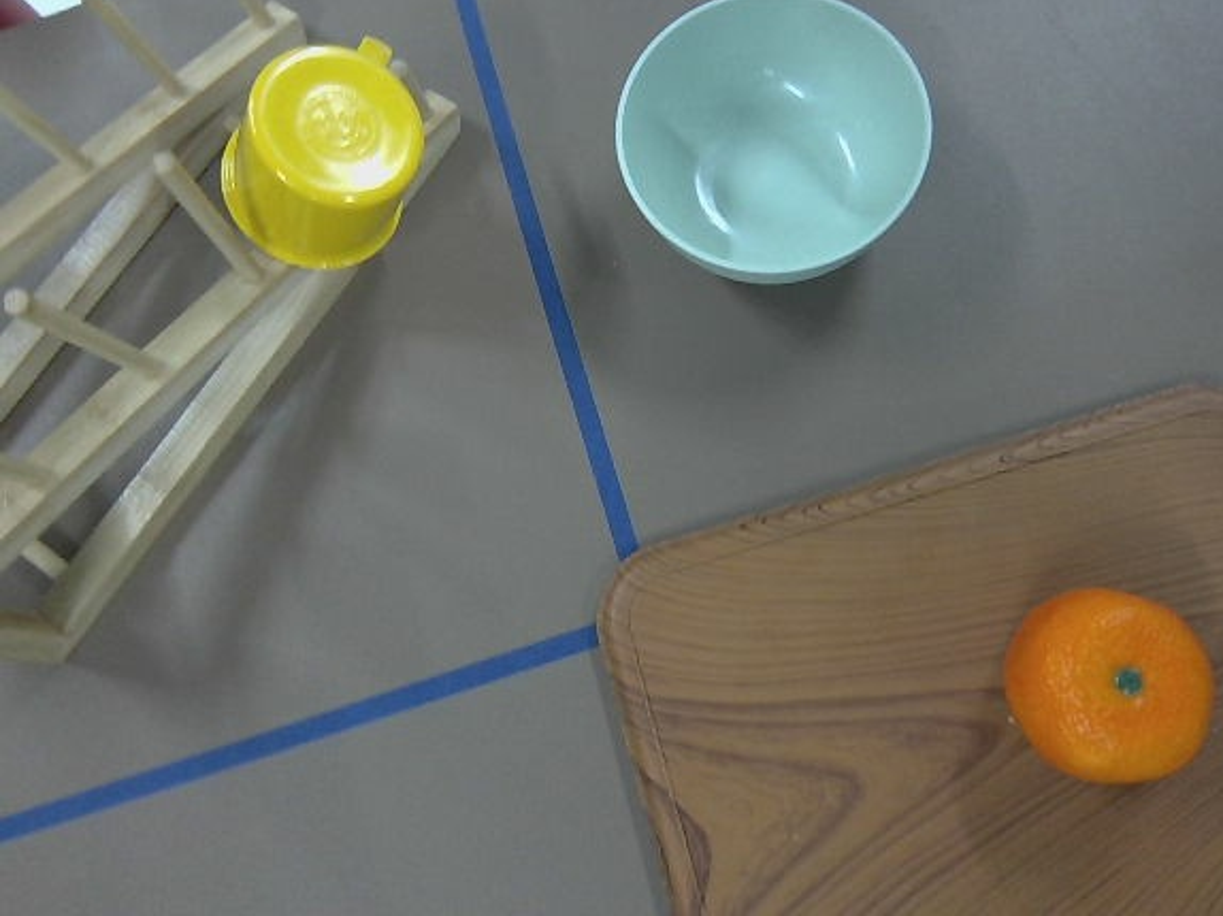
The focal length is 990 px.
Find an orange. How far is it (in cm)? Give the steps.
Position in the image: (1111, 687)
Edge pixels: (1109, 589), (1109, 782)
Apparent size = 782 − 589 = 193 px
Physical size ≈ 6.9 cm
Depth = focal length × physical size ÷ apparent size = 990 × 6.9 ÷ 193 = 35.4 cm
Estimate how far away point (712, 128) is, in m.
0.479
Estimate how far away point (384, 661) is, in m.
0.433
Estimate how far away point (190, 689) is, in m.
0.435
